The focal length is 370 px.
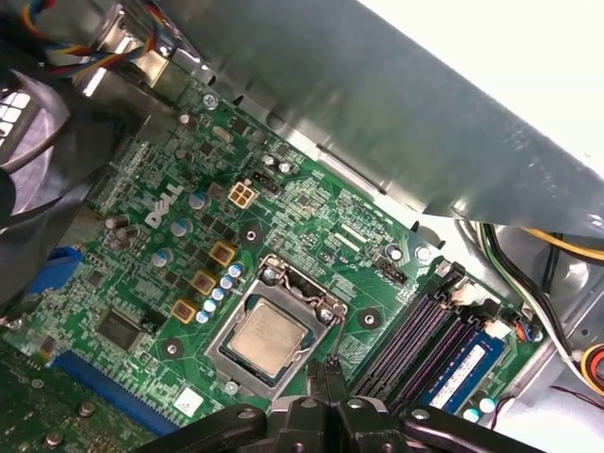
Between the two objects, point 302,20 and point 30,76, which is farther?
point 30,76

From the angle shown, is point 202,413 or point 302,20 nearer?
point 302,20

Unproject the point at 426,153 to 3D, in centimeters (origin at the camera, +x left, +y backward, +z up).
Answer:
(-3.0, -8.9, 1.9)

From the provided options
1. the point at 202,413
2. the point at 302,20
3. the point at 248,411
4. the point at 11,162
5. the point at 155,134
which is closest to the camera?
the point at 302,20

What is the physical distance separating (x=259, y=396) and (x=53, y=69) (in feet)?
0.557

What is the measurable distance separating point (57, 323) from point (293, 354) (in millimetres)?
128

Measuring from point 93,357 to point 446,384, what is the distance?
18.2cm

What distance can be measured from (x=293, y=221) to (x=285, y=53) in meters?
0.108

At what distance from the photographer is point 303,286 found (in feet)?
0.627

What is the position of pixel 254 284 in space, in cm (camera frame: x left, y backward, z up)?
(2.4, -18.9, -2.7)

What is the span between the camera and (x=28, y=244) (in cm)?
13.9

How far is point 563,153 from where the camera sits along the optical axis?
49 millimetres

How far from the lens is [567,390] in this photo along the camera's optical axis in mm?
202

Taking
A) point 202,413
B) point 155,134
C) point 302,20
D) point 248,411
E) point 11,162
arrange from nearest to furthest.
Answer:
point 302,20, point 248,411, point 11,162, point 155,134, point 202,413

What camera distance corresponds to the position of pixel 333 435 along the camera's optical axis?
0.349 feet

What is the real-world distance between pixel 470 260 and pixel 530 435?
4.10 inches

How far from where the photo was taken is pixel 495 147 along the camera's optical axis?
61 mm

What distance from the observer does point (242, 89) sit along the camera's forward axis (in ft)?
0.607

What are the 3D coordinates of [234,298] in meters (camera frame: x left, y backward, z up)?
(0.035, -0.191, -0.035)

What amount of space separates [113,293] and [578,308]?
246 millimetres

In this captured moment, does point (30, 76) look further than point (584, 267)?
No

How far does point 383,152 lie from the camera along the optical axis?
0.382ft

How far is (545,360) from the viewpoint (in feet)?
0.643
